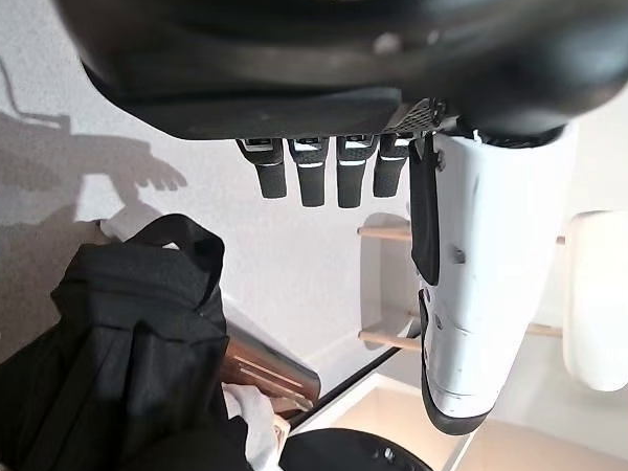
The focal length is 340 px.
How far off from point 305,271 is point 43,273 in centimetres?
50.4

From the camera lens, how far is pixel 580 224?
2.461 feet

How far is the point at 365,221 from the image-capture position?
105.9cm

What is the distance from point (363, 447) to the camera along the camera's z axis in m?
0.426

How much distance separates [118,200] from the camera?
1.823 feet

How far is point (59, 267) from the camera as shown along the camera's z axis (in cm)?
51.7

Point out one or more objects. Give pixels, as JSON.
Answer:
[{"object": "garment", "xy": [122, 346]}]

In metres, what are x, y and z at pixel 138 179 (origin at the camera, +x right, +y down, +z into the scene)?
(-0.289, -0.093, 0.570)

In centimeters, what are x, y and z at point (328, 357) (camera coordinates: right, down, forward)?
(3.9, 33.5, 93.8)

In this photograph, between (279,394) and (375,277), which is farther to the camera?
(375,277)

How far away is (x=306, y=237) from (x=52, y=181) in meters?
0.502

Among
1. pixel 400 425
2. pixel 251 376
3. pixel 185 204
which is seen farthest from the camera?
pixel 400 425

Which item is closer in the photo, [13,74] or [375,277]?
[13,74]

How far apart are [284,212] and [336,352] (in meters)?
0.443

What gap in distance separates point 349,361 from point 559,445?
20.52 inches

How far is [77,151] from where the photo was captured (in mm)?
519

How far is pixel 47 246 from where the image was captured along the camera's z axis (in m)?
0.505

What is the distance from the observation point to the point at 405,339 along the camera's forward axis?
3.049 feet
